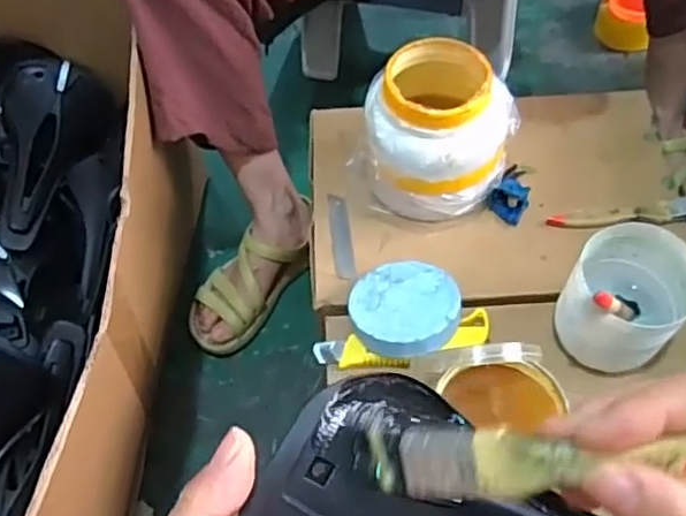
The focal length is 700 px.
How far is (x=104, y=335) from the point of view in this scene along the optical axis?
0.56 m

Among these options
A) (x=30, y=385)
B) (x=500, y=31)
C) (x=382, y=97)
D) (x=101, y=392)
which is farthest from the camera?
(x=500, y=31)

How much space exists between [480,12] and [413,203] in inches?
18.31

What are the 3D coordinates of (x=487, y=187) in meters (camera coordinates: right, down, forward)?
(0.136, -0.065, 0.659)

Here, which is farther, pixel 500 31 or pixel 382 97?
pixel 500 31

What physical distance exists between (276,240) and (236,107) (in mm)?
166

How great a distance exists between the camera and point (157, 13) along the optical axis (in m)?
0.70

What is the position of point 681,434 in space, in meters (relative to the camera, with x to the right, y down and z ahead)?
(0.099, 0.052, 0.198)

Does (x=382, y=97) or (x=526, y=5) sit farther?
(x=526, y=5)

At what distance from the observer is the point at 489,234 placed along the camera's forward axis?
26.56 inches

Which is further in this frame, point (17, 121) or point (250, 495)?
point (17, 121)

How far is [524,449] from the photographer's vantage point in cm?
22.3

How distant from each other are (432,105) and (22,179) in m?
0.48

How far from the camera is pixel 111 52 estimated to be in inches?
33.39

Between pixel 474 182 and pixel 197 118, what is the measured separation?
29.2 centimetres

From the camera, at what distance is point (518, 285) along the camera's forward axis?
64.3 centimetres

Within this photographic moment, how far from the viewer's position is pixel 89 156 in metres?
0.85

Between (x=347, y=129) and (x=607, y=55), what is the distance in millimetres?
571

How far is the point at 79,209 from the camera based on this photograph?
82.4 cm

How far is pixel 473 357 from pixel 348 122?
0.36m

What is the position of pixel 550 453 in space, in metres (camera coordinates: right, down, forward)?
(0.066, 0.062, 0.218)

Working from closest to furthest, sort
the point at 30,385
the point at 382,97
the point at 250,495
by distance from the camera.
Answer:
the point at 250,495 < the point at 382,97 < the point at 30,385

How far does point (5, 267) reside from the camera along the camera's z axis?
787 millimetres
